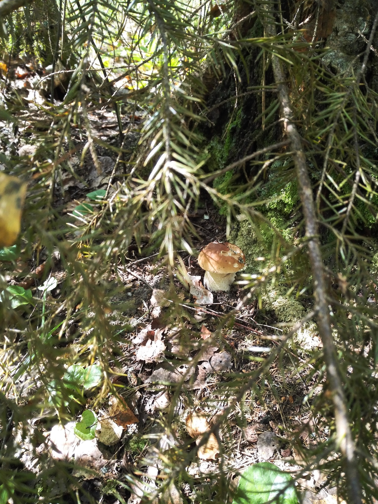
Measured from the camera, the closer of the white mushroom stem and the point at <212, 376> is the point at <212, 376>.
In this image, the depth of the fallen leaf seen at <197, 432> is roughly 41.0 cm.
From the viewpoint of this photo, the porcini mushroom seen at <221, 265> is 51.1 cm away.
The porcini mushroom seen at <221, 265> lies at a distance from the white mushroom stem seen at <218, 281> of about 4.0 cm.
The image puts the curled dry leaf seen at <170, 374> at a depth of 46.5 cm.
